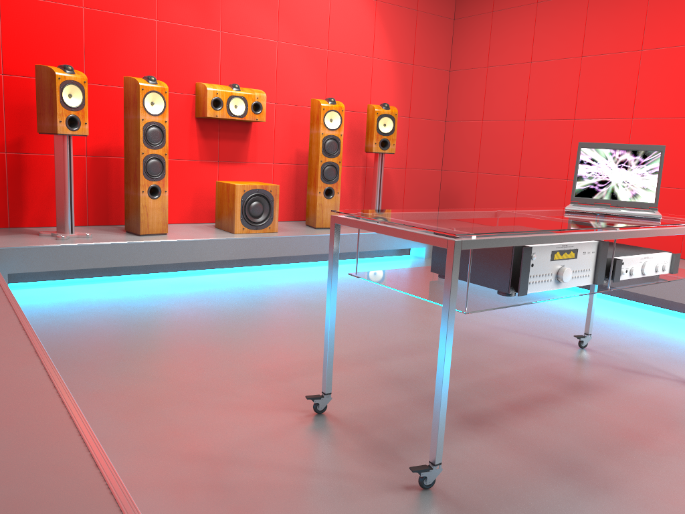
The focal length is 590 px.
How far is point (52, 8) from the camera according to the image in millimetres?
3932

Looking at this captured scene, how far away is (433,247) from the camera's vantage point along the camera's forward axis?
6.46 feet

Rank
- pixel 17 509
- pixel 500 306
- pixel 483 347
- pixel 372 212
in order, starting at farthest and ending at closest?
pixel 483 347
pixel 372 212
pixel 500 306
pixel 17 509

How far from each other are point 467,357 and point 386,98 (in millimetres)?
3564

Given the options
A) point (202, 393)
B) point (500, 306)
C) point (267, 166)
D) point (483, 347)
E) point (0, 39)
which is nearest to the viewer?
point (500, 306)

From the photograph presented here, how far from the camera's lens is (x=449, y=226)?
63.9 inches

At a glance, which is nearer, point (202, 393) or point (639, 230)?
point (639, 230)

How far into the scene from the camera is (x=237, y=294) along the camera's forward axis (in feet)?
11.7

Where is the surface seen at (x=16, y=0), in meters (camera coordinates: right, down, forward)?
(-2.09, -1.65, 3.81)

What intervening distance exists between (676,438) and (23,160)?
4027mm

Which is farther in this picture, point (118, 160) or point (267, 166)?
point (267, 166)

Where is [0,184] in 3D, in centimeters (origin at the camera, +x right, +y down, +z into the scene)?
(-227, -48, 393)

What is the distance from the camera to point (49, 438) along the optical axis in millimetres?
1243

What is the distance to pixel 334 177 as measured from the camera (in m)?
4.81

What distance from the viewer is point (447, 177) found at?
615cm

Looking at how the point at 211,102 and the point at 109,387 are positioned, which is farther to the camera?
the point at 211,102

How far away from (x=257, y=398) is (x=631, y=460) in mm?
1224

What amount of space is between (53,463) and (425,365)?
1661mm

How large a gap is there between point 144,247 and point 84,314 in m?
0.84

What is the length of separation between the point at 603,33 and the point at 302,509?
4.56m

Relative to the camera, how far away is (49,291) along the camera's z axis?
340 centimetres

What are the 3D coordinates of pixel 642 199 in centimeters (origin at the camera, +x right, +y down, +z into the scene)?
(124, -24, 246)

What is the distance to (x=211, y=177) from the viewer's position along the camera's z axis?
4.77 metres
